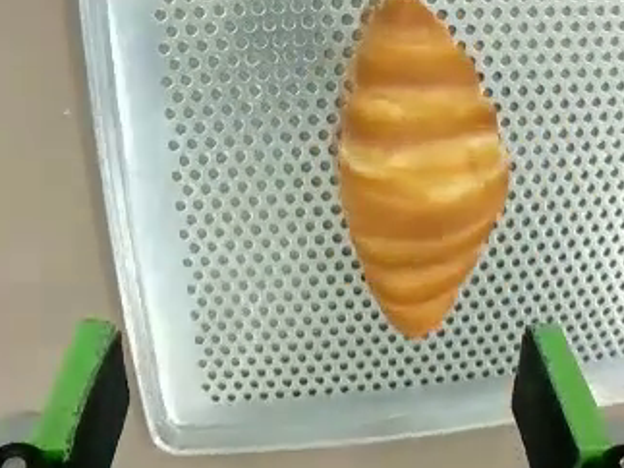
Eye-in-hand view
Operator: Swinging the camera left or right would put the golden croissant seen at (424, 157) farther from the centre of view. Which is it?
Robot: Left
Operator: If a crop mistakenly cut the golden croissant out of the photo, which half was kept, right or left?
Robot: Left
